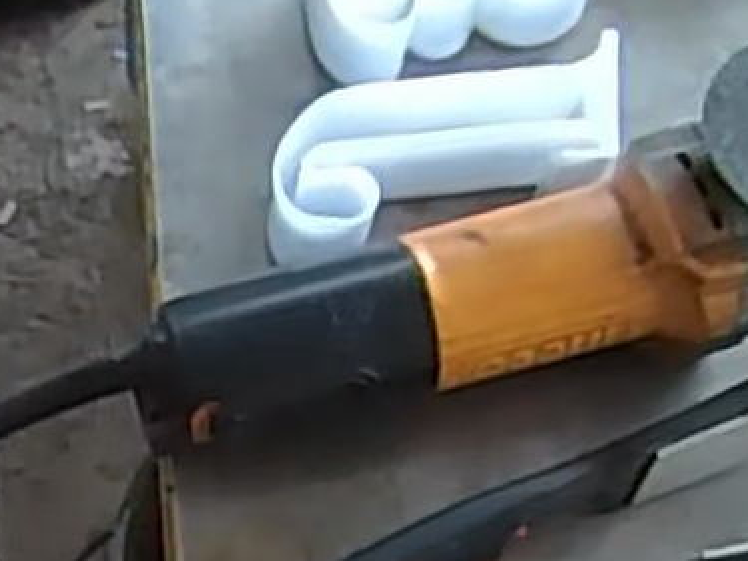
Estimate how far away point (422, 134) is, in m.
0.57
